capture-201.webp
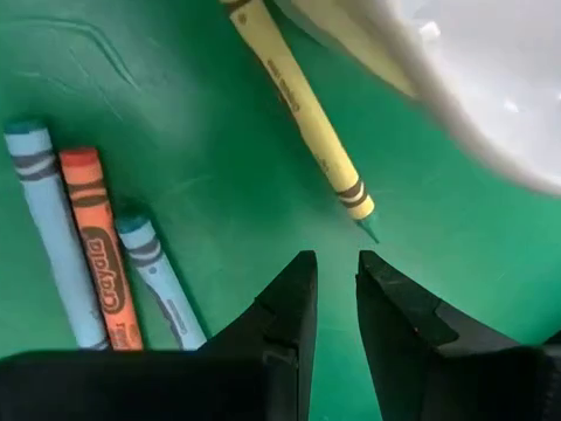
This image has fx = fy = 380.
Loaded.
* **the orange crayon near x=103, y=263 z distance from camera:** 11.2 centimeters
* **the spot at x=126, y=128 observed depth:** 10.5 centimeters
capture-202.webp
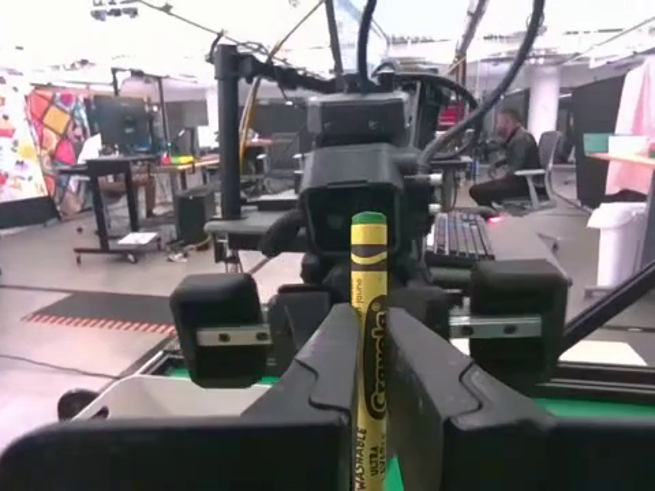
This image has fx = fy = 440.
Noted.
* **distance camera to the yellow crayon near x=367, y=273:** 10.2 centimeters
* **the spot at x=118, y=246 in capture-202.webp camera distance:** 431.4 centimeters
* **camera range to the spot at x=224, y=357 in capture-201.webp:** 3.5 centimeters
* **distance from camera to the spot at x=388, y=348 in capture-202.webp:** 8.8 centimeters
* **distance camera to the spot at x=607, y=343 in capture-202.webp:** 70.9 centimeters
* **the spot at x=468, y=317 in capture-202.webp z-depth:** 21.0 centimeters
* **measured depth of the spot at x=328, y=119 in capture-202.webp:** 25.6 centimeters
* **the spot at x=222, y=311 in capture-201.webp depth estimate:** 13.4 centimeters
